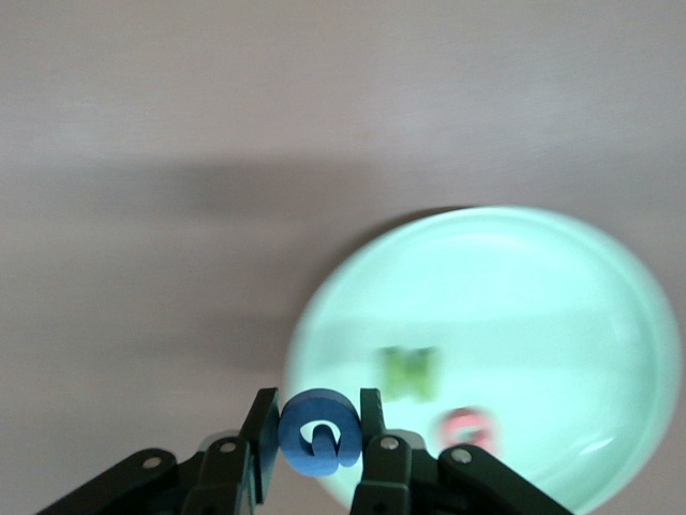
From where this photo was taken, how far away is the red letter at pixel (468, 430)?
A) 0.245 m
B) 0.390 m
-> A)
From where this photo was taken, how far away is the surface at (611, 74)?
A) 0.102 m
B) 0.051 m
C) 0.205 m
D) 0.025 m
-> C)
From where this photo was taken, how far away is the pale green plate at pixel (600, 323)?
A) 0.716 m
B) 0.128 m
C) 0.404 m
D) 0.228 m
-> D)
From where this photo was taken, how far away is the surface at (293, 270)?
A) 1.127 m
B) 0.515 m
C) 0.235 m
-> C)
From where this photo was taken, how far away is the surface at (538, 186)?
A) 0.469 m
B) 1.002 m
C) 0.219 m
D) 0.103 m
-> C)
